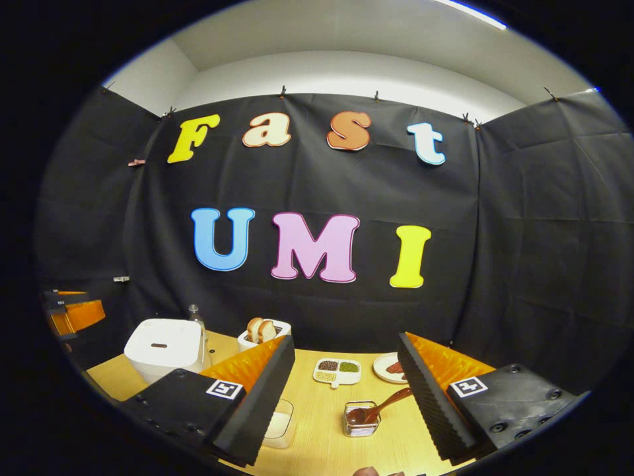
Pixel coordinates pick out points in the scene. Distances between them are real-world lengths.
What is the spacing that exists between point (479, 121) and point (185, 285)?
6.691 ft

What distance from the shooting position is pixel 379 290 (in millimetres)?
856

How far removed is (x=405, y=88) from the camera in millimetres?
972

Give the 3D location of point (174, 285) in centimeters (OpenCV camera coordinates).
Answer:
(-72.5, 25.6, 86.3)

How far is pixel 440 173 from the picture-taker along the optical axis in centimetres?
85.6

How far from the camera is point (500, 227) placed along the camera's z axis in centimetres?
69.4

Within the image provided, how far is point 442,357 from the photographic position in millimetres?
87

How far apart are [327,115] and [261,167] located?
0.432m

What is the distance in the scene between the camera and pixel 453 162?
2.801 ft

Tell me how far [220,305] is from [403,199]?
39.58 inches

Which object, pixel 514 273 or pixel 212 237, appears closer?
pixel 514 273

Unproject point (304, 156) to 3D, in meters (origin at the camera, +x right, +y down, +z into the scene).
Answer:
(-0.063, -0.410, 0.888)

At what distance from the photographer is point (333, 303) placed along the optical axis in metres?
0.866

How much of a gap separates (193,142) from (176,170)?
0.184 metres

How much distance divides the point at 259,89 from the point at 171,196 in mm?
817

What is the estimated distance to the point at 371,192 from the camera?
871mm

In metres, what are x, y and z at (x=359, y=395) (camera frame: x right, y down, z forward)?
(0.104, 0.529, 0.459)

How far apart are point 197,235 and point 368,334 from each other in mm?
930

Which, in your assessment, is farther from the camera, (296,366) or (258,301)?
(258,301)

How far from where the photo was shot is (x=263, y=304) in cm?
89.8

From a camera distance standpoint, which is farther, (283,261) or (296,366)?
(283,261)
